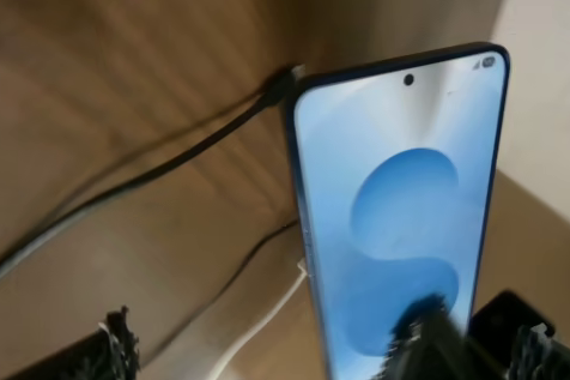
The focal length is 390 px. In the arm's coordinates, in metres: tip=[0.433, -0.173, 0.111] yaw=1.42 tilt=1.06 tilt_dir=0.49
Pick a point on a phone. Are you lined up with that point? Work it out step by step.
Phone: pixel (394, 120)
Where the gripper would land, going straight down: (50, 72)
Offset right in the picture ≈ 0.065 m
Offset up in the picture ≈ -0.005 m
Picture right, in the arm's axes = (cos(yaw), sin(yaw)) = (cos(1.42), sin(1.42)) = (0.150, 0.989)
Picture up, in the arm's axes = (-sin(yaw), cos(yaw)) = (-0.989, 0.150)
Move = offset right * picture right + offset up * picture up = 0.065 * (0.150, 0.989) + (-0.005) * (-0.989, 0.150) = (0.015, 0.064) m
Target = tip + move = (0.433, -0.173) + (0.015, 0.064) = (0.448, -0.109) m
Distance to move = sqrt(0.015^2 + 0.064^2) = 0.066 m
Lined up (within 0.02 m)? 0.066 >= 0.02, so no
